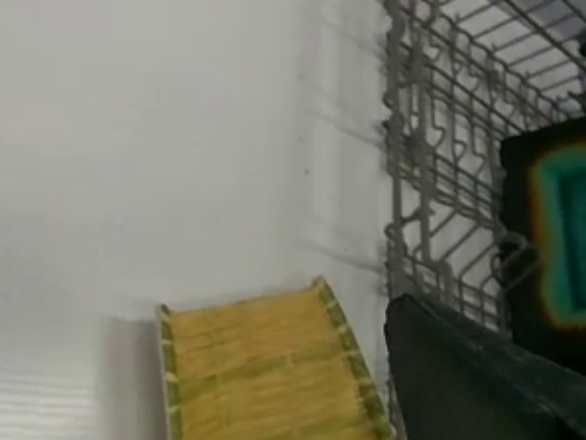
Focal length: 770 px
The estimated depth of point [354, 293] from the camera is 52.1 centimeters.
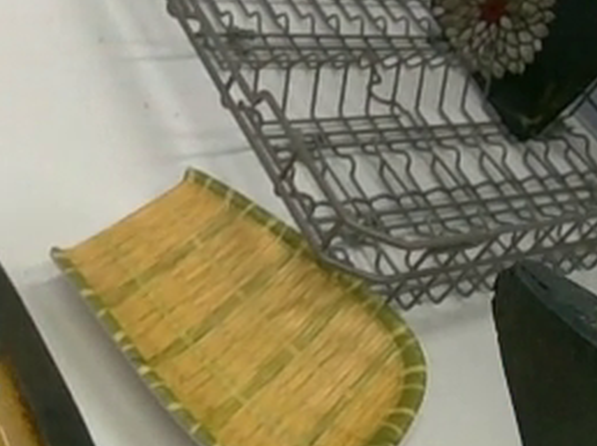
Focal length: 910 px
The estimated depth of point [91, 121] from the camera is 61.8 centimeters.
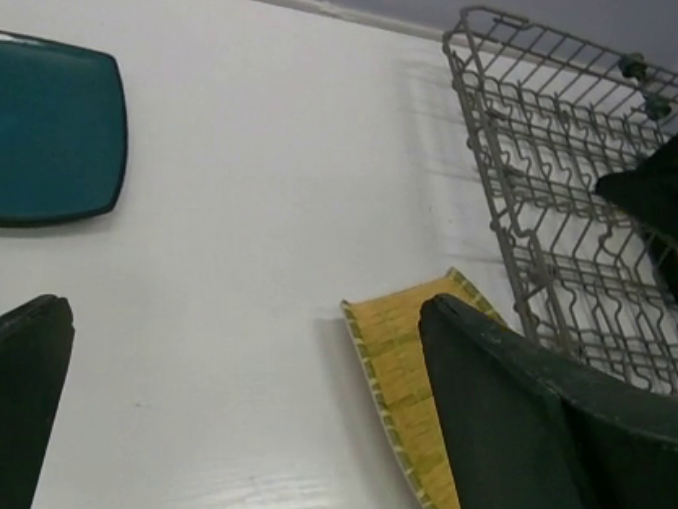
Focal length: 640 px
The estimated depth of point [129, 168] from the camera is 49.5 centimeters.
